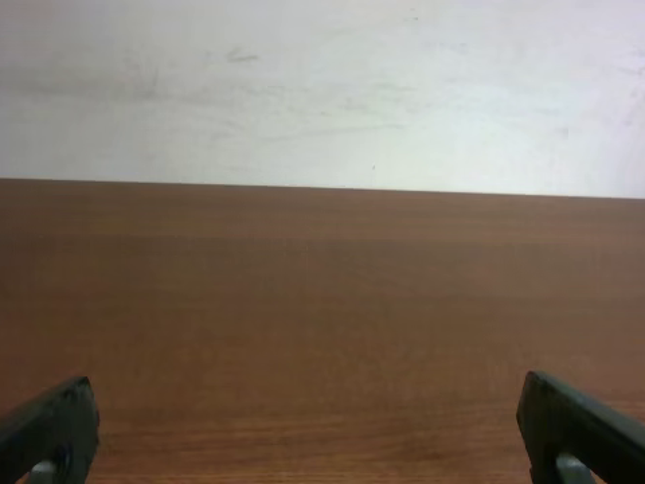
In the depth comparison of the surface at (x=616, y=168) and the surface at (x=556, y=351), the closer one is the surface at (x=556, y=351).
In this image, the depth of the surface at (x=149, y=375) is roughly 12.4 inches.
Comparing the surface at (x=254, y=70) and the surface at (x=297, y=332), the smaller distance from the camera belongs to the surface at (x=297, y=332).
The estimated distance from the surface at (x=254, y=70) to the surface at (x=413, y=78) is 8.0 inches.
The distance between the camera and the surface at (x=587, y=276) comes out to 18.9 inches.
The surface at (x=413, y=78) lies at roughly 22.4 inches from the camera.
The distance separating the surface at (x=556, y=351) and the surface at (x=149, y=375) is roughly 13.1 inches.
